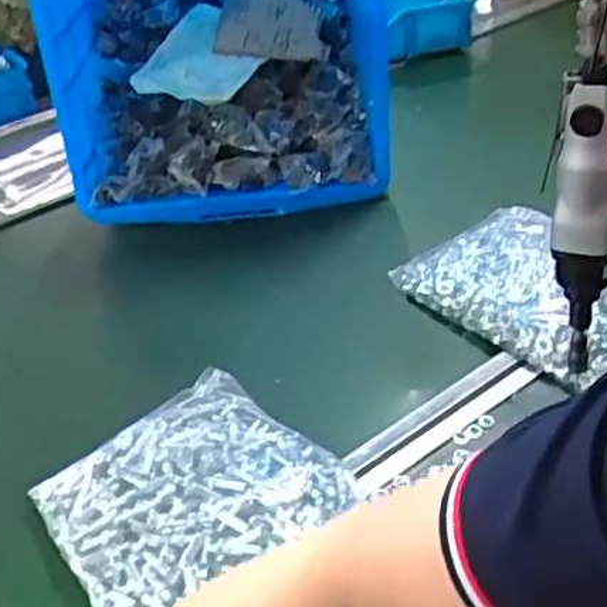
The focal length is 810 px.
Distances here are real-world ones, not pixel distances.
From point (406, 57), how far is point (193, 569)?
1055mm

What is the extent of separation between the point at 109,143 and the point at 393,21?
0.575 meters

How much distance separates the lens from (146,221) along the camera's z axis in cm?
99.9

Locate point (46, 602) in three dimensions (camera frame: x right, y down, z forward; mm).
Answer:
(-182, 211, 585)

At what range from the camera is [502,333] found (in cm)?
73.3

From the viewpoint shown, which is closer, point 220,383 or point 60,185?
point 220,383

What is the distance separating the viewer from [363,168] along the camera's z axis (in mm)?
1002

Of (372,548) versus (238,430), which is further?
(238,430)

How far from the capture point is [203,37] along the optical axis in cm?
103.7

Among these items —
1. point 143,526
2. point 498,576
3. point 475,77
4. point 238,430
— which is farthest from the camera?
point 475,77

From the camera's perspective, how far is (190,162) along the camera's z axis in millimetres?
967

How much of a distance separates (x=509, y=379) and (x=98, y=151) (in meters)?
0.573

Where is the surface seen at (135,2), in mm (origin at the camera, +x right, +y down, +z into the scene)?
(-228, -409, 1090)

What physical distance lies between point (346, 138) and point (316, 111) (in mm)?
54

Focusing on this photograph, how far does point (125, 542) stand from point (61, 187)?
2.075 feet

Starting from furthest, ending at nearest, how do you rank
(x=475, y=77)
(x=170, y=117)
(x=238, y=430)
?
1. (x=475, y=77)
2. (x=170, y=117)
3. (x=238, y=430)

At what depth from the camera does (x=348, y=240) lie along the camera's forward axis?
1.038 meters

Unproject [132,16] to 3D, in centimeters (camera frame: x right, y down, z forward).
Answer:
(-23.2, -39.0, 109.0)

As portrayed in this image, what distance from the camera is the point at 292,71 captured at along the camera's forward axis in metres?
1.023

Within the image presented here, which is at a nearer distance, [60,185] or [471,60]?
[60,185]

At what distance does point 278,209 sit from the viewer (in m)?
0.993

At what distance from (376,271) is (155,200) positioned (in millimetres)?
308

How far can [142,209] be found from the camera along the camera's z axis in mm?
983
